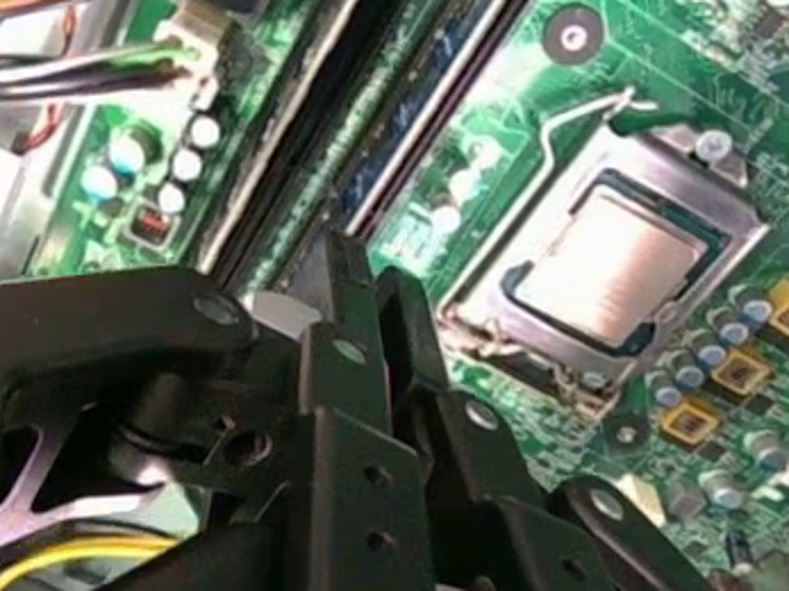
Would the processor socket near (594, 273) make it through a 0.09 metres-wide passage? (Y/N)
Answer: Y
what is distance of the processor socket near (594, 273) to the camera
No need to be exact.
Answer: Close to 0.20 metres.
